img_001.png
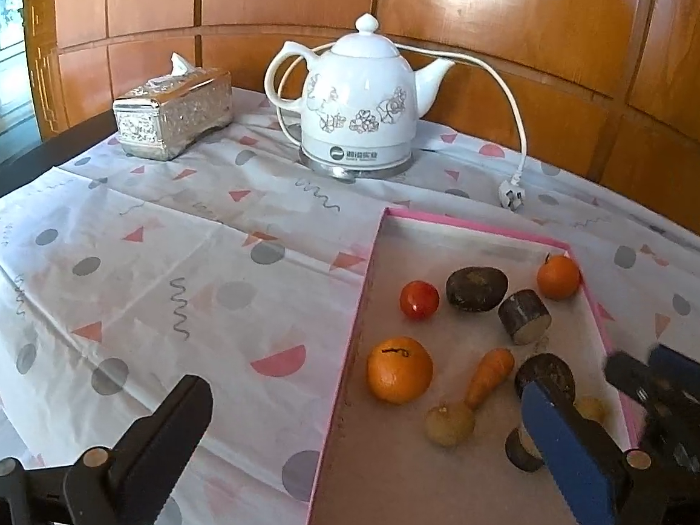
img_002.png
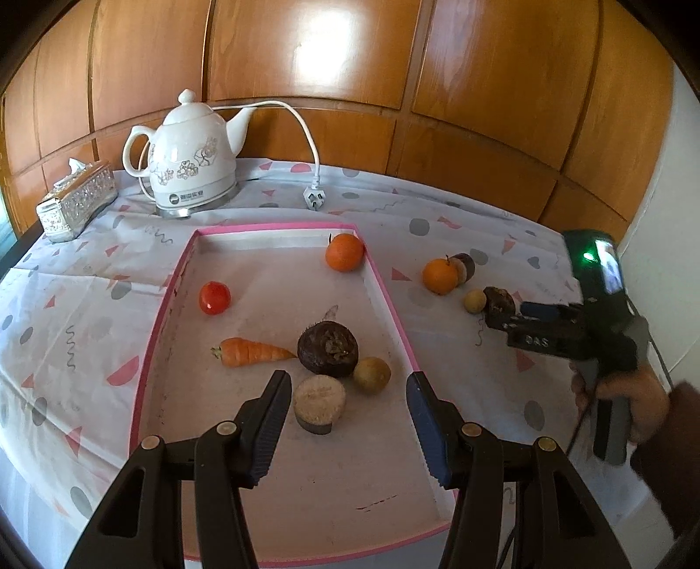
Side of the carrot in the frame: left.
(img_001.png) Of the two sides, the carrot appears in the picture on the right.
